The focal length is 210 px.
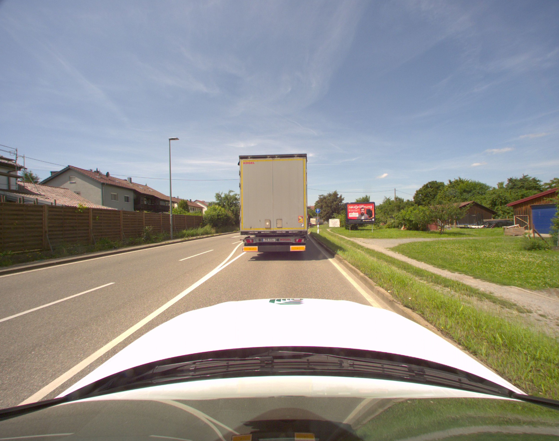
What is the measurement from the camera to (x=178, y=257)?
8.78m

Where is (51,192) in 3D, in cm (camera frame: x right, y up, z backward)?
(-2640, 303, -2383)

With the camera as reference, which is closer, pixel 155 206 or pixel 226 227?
pixel 226 227

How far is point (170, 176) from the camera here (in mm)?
16702

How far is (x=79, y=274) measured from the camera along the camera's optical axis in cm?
619

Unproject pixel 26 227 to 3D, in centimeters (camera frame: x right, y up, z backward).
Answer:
(-968, -30, -787)

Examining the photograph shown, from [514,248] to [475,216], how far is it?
2738 centimetres

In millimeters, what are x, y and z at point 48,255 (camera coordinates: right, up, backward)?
(-9309, -1439, -8288)

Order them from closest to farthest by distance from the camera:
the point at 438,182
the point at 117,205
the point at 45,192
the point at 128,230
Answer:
the point at 128,230
the point at 45,192
the point at 117,205
the point at 438,182

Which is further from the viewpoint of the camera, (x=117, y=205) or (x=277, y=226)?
(x=117, y=205)

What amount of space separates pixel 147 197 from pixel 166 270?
4363 cm

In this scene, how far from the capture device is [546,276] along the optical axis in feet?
20.0

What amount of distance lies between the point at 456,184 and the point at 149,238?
65.7 metres

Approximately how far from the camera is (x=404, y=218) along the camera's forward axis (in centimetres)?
2930

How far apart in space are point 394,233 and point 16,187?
39.8 metres

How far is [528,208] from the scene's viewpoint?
965 inches

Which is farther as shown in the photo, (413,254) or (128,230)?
(128,230)

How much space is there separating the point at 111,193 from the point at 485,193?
74.2 metres

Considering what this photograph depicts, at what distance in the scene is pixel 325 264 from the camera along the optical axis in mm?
7009

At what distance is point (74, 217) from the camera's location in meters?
9.57

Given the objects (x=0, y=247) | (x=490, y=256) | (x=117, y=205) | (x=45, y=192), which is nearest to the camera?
(x=0, y=247)

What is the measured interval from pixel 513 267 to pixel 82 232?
17750 millimetres

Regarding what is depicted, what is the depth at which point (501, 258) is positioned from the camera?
8.64 meters
